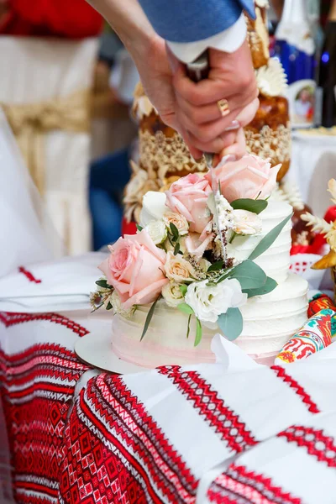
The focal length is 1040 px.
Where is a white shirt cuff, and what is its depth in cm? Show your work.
Position in the image: (213, 42)
Endpoints: (175, 55), (246, 31)
Apparent size = sqrt((246 - 175)^2 + (55 - 31)^2) = 75 px
True size ≈ 8.2 cm
Depth = focal length * true size / apparent size = 1040 * 8.2 / 75 = 113.7 cm
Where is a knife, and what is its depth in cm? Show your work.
Position in the image: (198, 76)
Endpoints: (198, 57), (223, 262)
Apparent size = sqrt((223 - 198)^2 + (262 - 57)^2) = 207 px
True size ≈ 22.9 cm
Depth = focal length * true size / apparent size = 1040 * 22.9 / 207 = 115.1 cm
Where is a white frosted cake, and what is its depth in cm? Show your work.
Position in the image: (254, 312)
Endpoints: (125, 359), (293, 274)
Apparent size = sqrt((293 - 125)^2 + (359 - 274)^2) = 188 px
True size ≈ 22.7 cm
Depth = focal length * true size / apparent size = 1040 * 22.7 / 188 = 125.6 cm
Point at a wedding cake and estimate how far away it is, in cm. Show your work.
Position in the image: (196, 275)
Endpoints: (118, 354), (279, 168)
Apparent size = sqrt((279 - 118)^2 + (354 - 168)^2) = 246 px
True size ≈ 29.4 cm
Depth = focal length * true size / apparent size = 1040 * 29.4 / 246 = 124.3 cm
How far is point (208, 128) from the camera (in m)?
1.172
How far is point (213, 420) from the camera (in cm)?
107.8
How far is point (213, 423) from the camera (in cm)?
107.4
